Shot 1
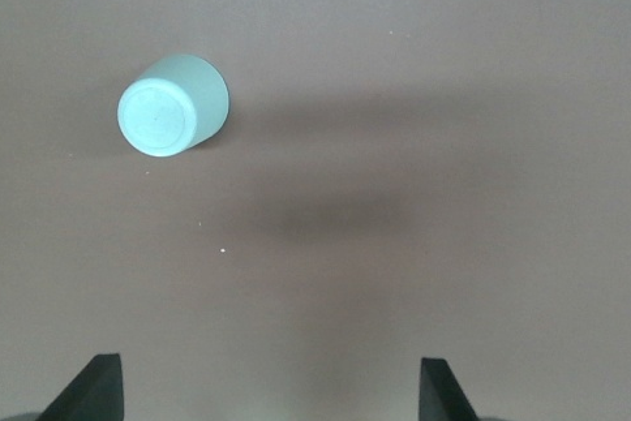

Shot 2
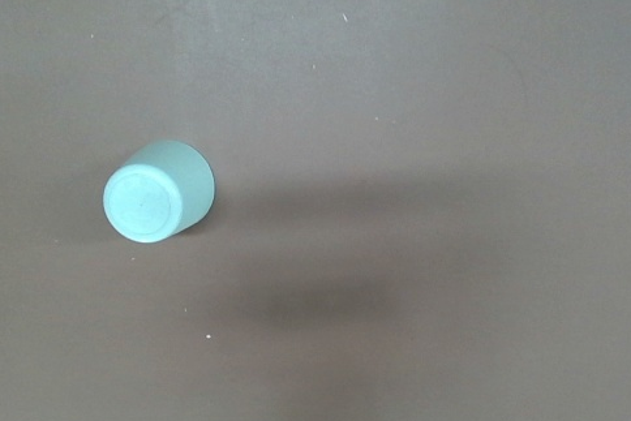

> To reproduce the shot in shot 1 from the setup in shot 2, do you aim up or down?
down
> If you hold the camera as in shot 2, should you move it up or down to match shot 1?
down
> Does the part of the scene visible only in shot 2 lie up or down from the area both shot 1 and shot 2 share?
up
